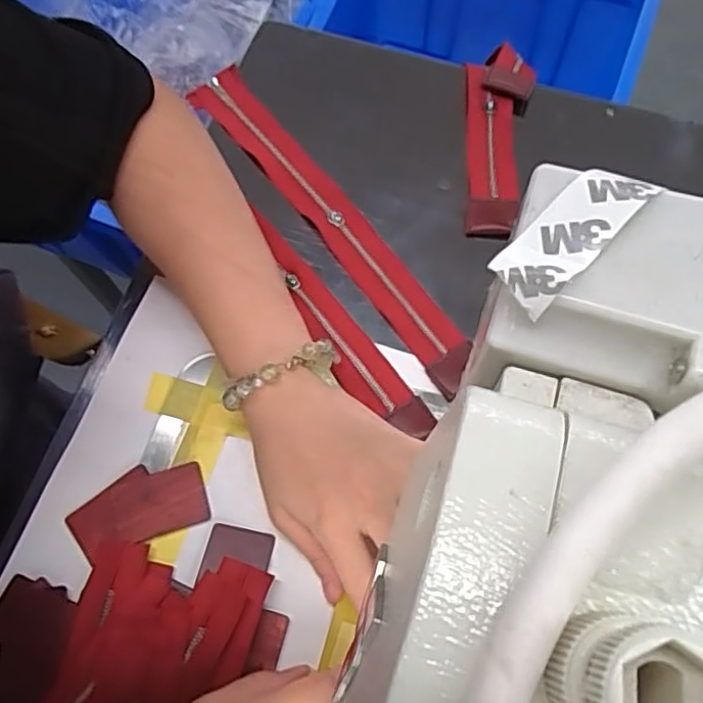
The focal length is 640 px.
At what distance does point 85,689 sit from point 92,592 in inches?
1.90

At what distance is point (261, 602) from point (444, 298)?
210 millimetres

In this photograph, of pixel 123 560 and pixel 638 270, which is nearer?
pixel 638 270

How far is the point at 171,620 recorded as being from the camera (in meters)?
0.33

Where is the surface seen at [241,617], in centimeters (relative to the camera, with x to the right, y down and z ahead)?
(-5.7, 14.0, 33.2)

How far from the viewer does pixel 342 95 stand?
48.5cm

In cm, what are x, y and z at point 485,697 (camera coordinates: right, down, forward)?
(1.8, 4.7, 8.4)

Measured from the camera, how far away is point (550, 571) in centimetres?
8.8

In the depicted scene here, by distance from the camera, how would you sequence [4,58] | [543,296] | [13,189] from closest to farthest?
1. [543,296]
2. [4,58]
3. [13,189]

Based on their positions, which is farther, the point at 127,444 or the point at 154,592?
the point at 127,444

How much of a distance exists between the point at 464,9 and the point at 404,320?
2.211 ft

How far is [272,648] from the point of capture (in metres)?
0.33

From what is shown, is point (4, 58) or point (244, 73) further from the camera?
point (244, 73)

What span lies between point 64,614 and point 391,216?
30.8cm

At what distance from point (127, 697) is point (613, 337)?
1.005 ft

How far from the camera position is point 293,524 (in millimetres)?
334

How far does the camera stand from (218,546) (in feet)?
1.16

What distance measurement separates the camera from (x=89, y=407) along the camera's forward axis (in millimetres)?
388

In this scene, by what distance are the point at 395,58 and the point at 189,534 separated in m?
0.37

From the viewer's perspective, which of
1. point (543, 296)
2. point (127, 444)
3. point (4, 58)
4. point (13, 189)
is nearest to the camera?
point (543, 296)

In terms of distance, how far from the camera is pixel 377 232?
1.417ft

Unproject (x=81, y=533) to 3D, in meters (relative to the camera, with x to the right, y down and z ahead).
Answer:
(-0.151, 0.103, 0.362)

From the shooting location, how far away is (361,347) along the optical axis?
0.40 metres
